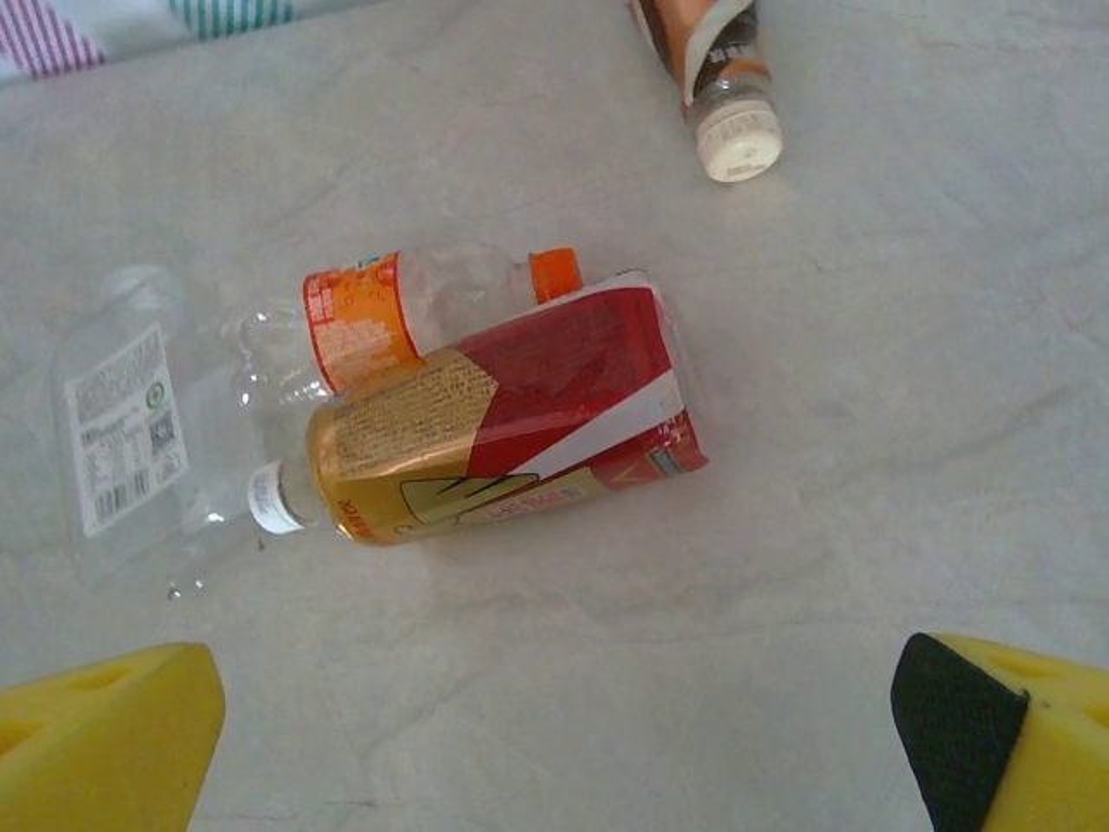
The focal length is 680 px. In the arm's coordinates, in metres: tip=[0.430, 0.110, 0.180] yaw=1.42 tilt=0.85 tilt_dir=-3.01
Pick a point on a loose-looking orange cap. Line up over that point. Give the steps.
Loose-looking orange cap: pixel (557, 276)
Where the gripper would land: (700, 669)
Gap right in the image ≈ -0.041 m
Gap up in the image ≈ 0.149 m
Image right, in the arm's axes = (cos(yaw), sin(yaw)) = (cos(1.42), sin(1.42)) = (0.150, 0.989)
Image up, in the arm's axes = (-sin(yaw), cos(yaw)) = (-0.989, 0.150)
Move = gap right * image right + gap up * image up = -0.041 * (0.150, 0.989) + 0.149 * (-0.989, 0.150) = (-0.154, -0.018) m
New position = tip + move = (0.430, 0.110) + (-0.154, -0.018) = (0.276, 0.092) m
Length of the move = sqrt((-0.154)^2 + (-0.018)^2) = 0.155 m
Lined up before moving (within 0.02 m)? 0.155 >= 0.02, so no
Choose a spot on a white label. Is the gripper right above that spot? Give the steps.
White label: pixel (125, 423)
Where the gripper would land: (700, 669)
Gap right in the image ≈ -0.243 m
Gap up in the image ≈ 0.106 m
Image right, in the arm's axes = (cos(yaw), sin(yaw)) = (cos(1.42), sin(1.42)) = (0.150, 0.989)
Image up, in the arm's axes = (-sin(yaw), cos(yaw)) = (-0.989, 0.150)
Move = gap right * image right + gap up * image up = -0.243 * (0.150, 0.989) + 0.106 * (-0.989, 0.150) = (-0.141, -0.224) m
New position = tip + move = (0.430, 0.110) + (-0.141, -0.224) = (0.289, -0.114) m
Length of the move = sqrt((-0.141)^2 + (-0.224)^2) = 0.265 m
Lined up (within 0.02 m)? 0.265 >= 0.02, so no
